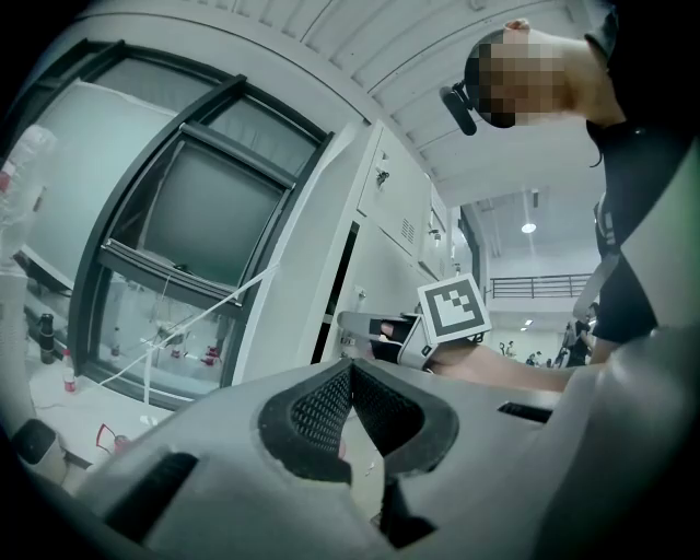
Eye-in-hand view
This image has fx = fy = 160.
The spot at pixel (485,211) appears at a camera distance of 401.3 cm.
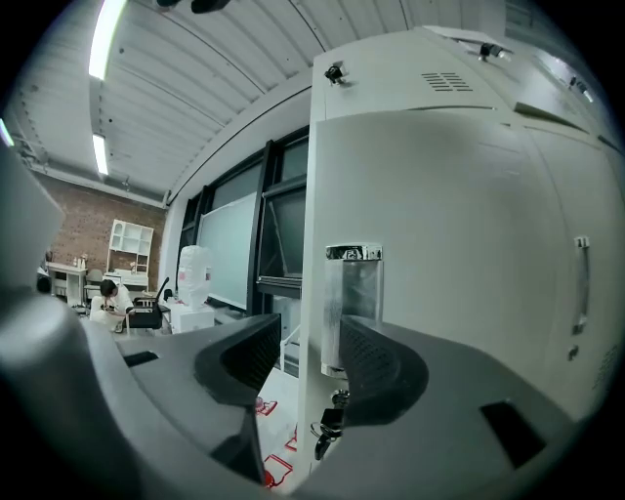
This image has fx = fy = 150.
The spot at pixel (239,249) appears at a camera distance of 152.7 cm.
